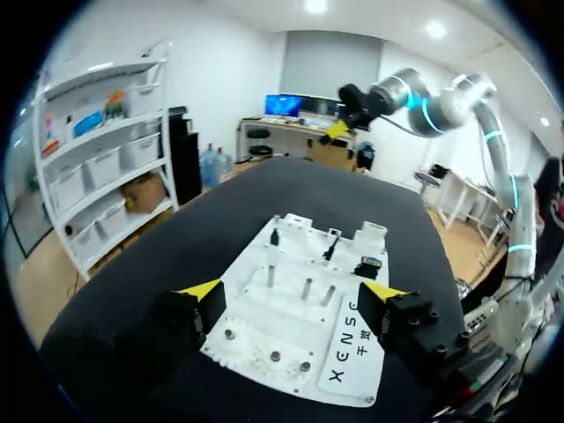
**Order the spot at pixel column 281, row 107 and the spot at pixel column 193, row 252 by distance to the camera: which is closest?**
The spot at pixel column 193, row 252

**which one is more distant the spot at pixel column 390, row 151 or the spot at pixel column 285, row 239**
The spot at pixel column 390, row 151

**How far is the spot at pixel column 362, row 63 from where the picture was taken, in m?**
About 2.1m

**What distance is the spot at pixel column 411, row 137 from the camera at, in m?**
About 2.2m

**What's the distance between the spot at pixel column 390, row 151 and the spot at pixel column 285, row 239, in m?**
About 2.9m

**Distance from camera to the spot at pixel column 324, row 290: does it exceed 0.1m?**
Yes

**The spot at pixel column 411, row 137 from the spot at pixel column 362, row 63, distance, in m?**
About 1.4m

